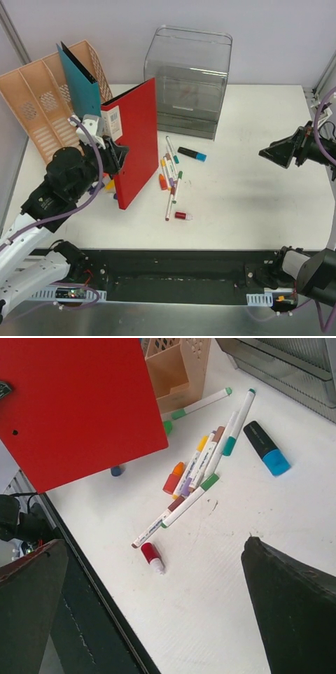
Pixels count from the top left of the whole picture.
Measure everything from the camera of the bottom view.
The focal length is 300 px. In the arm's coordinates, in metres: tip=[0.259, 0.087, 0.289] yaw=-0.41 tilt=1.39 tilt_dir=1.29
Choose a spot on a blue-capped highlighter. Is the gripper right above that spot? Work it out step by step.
Blue-capped highlighter: pixel (266, 448)
Where the gripper would land: (296, 611)
Gap right in the picture ≈ 0.007 m (measured in the arm's xy plane; from this camera angle, the point appears left of the landing spot)
Gap up in the picture ≈ 0.220 m
Picture right, in the arm's axes = (cos(yaw), sin(yaw)) = (cos(-0.41), sin(-0.41)) = (0.917, -0.399)
Picture up, in the arm's axes = (-sin(yaw), cos(yaw)) = (0.399, 0.917)
Move = gap right * picture right + gap up * picture up = 0.007 * (0.917, -0.399) + 0.220 * (0.399, 0.917) = (0.094, 0.199) m
Goal = tip + move = (0.259, 0.087) + (0.094, 0.199) = (0.353, 0.286) m
Distance to move = sqrt(0.094^2 + 0.199^2) = 0.220 m
Lined up (within 0.02 m)? 0.220 >= 0.02, so no
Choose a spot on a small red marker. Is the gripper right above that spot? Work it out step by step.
Small red marker: pixel (153, 557)
Where the gripper would land: (296, 611)
Gap right in the picture ≈ -0.194 m
Gap up in the picture ≈ 0.099 m
Picture right, in the arm's axes = (cos(yaw), sin(yaw)) = (cos(-0.41), sin(-0.41)) = (0.917, -0.399)
Picture up, in the arm's axes = (-sin(yaw), cos(yaw)) = (0.399, 0.917)
Move = gap right * picture right + gap up * picture up = -0.194 * (0.917, -0.399) + 0.099 * (0.399, 0.917) = (-0.138, 0.168) m
Goal = tip + move = (0.259, 0.087) + (-0.138, 0.168) = (0.121, 0.255) m
Distance to move = sqrt((-0.138)^2 + 0.168^2) = 0.217 m
Lined up (within 0.02 m)? 0.217 >= 0.02, so no
